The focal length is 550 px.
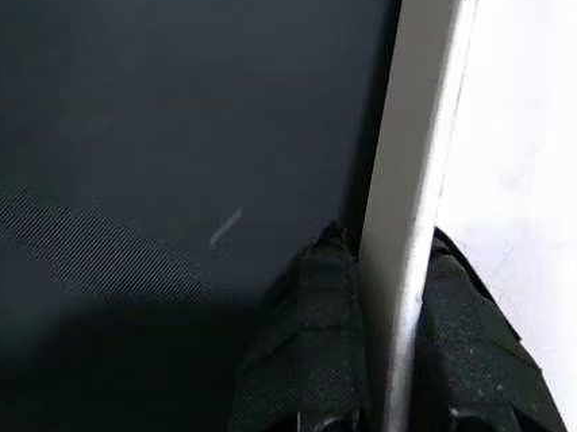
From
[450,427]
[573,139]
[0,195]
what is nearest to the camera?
[450,427]

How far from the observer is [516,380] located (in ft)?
0.212

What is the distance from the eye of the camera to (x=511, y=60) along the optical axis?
14.6 cm

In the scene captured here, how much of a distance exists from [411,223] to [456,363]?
0.063ft

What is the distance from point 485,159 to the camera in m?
0.140

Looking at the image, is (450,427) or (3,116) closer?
(450,427)

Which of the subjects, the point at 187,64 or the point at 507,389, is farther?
the point at 187,64

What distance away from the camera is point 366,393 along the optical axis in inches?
2.53

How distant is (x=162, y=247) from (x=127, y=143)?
0.023 metres

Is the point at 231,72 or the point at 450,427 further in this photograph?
the point at 231,72

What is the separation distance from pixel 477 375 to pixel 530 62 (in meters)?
0.114

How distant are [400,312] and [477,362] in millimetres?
12

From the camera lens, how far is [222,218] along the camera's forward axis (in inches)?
4.50

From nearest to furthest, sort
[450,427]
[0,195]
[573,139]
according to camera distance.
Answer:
[450,427], [0,195], [573,139]

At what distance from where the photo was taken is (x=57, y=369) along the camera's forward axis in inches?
4.12

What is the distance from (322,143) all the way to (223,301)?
4.1cm

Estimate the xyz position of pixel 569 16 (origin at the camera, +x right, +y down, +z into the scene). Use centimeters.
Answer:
(8.4, -5.9, 15.4)

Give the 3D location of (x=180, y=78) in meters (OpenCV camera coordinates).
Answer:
(-0.023, -0.029, 0.116)

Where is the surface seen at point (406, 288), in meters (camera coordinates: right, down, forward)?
(0.016, 0.010, 0.073)

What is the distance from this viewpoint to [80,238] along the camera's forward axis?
0.108 meters

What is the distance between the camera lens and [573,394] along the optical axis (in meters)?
0.142

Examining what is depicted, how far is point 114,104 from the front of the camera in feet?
0.370
